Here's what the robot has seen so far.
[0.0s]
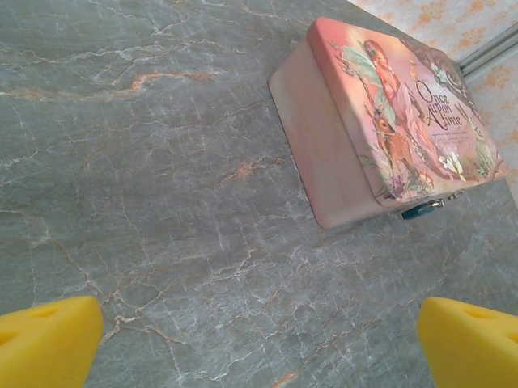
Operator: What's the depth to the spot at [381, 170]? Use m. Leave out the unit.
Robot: 0.241
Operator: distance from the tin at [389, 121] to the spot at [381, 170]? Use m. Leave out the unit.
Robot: 0.058
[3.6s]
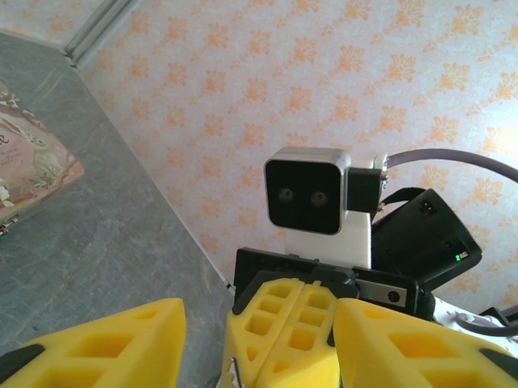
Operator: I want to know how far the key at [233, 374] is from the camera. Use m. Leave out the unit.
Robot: 0.115
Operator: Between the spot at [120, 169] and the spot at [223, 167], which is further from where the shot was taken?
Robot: spot at [223, 167]
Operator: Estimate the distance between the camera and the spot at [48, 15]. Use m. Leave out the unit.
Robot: 0.634
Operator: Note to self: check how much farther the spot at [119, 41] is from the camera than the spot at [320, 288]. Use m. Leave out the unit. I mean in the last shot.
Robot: 0.578
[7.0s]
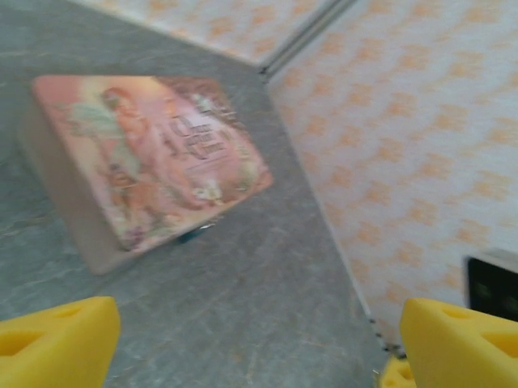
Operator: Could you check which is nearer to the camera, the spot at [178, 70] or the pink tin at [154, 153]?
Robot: pink tin at [154, 153]
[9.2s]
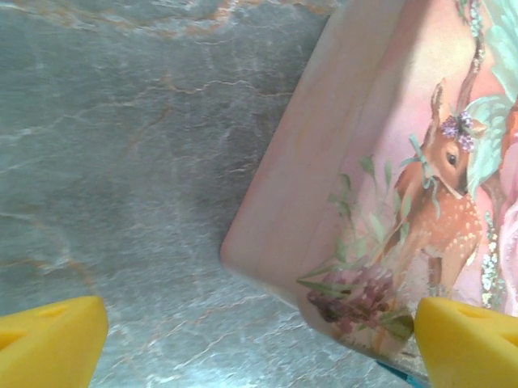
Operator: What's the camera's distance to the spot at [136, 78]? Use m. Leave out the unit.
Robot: 0.142
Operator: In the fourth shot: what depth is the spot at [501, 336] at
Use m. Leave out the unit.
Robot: 0.069
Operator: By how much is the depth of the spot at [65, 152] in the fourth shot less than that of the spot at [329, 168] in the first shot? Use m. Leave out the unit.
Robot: 0.153
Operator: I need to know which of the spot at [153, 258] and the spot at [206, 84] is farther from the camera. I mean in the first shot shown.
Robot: spot at [206, 84]
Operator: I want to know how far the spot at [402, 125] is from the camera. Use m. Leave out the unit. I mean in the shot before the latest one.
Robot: 0.650
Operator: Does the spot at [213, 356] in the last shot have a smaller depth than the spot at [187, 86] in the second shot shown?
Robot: Yep.
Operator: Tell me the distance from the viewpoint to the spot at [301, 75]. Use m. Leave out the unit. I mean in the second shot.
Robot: 0.643
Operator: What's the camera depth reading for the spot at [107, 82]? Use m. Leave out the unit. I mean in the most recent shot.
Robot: 0.137
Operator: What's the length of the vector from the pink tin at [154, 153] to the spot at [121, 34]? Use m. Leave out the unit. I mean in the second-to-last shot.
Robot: 0.289
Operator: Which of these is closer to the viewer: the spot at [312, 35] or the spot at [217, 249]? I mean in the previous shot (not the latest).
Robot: spot at [217, 249]
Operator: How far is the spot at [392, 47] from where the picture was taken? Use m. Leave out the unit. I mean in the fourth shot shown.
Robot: 0.104
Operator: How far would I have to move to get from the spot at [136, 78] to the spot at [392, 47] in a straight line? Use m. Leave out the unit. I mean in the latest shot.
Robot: 0.106
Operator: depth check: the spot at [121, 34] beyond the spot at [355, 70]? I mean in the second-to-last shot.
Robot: Nope.
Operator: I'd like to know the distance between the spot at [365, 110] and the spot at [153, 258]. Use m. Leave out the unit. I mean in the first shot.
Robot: 0.200
